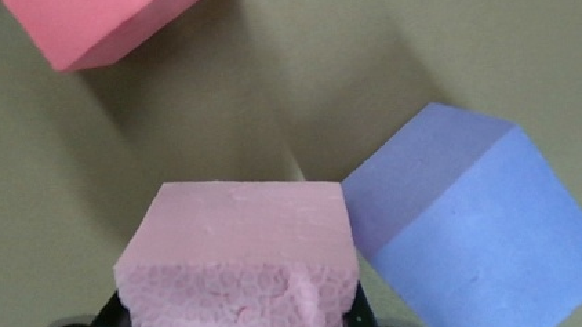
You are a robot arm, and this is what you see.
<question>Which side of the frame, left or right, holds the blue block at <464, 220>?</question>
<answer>right</answer>
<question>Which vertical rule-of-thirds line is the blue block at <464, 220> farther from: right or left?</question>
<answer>left</answer>
